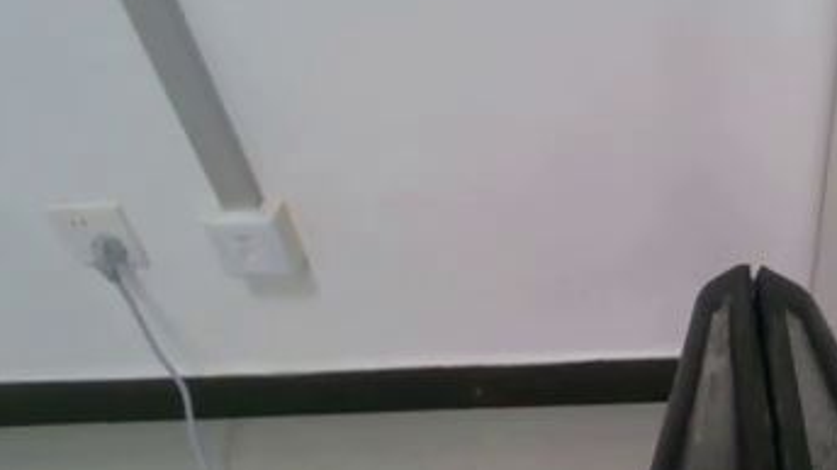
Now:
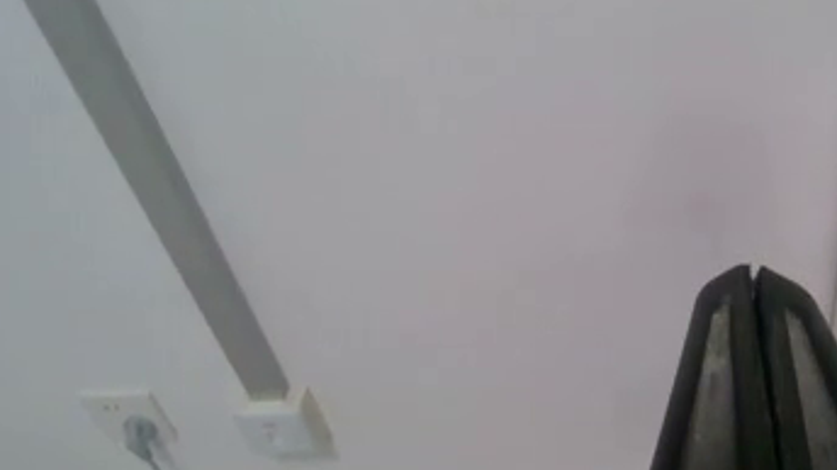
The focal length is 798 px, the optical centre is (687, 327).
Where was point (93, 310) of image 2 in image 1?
[59, 98]
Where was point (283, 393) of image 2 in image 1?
[257, 203]
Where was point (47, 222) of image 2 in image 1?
out of view
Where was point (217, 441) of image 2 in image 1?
[191, 268]
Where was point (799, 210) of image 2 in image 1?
out of view
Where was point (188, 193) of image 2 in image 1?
out of view
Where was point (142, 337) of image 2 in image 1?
[110, 132]
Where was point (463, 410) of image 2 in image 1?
[446, 230]
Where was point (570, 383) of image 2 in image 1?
[557, 197]
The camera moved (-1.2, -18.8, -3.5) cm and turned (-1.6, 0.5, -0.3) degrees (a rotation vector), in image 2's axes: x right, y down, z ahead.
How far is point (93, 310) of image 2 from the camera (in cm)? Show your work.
In image 1: (59, 98)
Lens distortion: small
Without the rotation = (59, 98) rotated by (1.6, -0.5, 0.3) degrees = (43, 69)
Parallax in y = 69 - 310 = -241 px
Pixels from centre = 69 - 327 = -258 px
Depth = (focal length · move down - pixels from centre · move ahead) / parallax = (798 · (-18.8) - (-258) · (-3.5)) / (-241) = (-15002.4 - 903) / (-241) = -15905.4 / (-241) = 66.0 cm
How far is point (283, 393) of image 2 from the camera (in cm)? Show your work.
In image 1: (257, 203)
Lens distortion: small
Without the rotation = (257, 203) rotated by (1.6, -0.5, 0.3) degrees = (247, 177)
Parallax in y = 177 - 393 = -216 px
Pixels from centre = 177 - 327 = -150 px
Depth = (focal length · move down - pixels from centre · move ahead) / parallax = (798 · (-18.8) - (-150) · (-3.5)) / (-216) = (-15002.4 - 525) / (-216) = -15527.4 / (-216) = 71.9 cm
